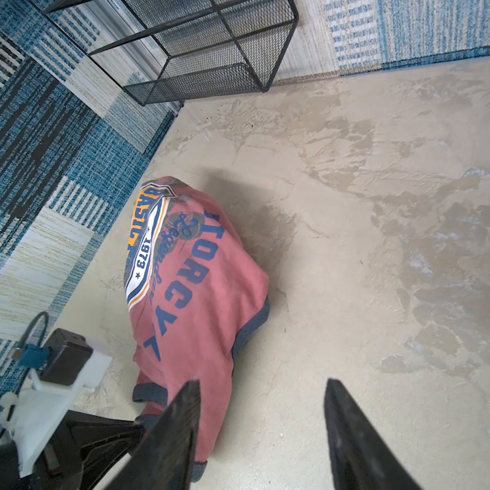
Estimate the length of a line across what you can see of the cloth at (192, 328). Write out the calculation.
Real size ≈ 13.0 cm
Edges: (133, 329), (258, 327)
Apparent size = sqrt((258 - 133)^2 + (329 - 327)^2) = 125 px
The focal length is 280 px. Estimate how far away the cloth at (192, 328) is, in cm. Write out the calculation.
Depth = focal length * real size / apparent size = 280 * 13.0 / 125 = 29.1 cm
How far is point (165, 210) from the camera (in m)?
0.32
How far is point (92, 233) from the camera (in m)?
0.64
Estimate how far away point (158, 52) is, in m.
0.58
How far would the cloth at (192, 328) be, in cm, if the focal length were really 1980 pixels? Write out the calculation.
Depth = focal length * real size / apparent size = 1980 * 13.0 / 125 = 205.9 cm
